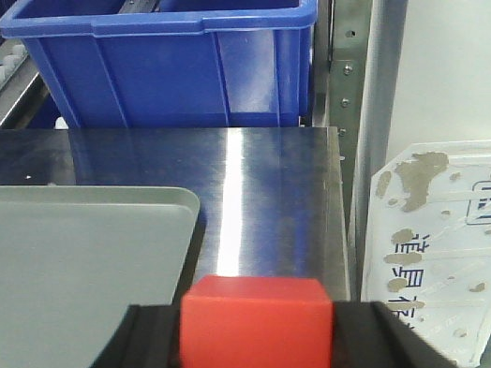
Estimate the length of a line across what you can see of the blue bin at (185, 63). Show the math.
Real size ≈ 31.4 cm
Opposite edges: (37, 63), (309, 63)
Size in pixels = 309 - 37 = 272 px
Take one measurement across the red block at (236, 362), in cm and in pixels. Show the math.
Real size ≈ 3.2 cm
Opposite edges: (181, 361), (329, 364)
Size in pixels = √((329 - 181)² + (364 - 361)²) = 148 px
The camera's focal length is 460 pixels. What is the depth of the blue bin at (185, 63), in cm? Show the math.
Distance from the camera = focal length · real size / size in pixels = 460 · 31.4 / 272 = 53.1 cm
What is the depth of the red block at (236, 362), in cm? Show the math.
Distance from the camera = focal length · real size / size in pixels = 460 · 3.2 / 148 = 9.9 cm
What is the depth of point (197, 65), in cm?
52.8
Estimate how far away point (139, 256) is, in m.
0.406
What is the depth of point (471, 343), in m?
1.118
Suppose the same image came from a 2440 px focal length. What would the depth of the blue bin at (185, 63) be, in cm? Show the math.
Distance from the camera = focal length · real size / size in pixels = 2440 · 31.4 / 272 = 281.7 cm
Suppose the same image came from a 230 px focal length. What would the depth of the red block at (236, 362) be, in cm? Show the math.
Distance from the camera = focal length · real size / size in pixels = 230 · 3.2 / 148 = 5.0 cm
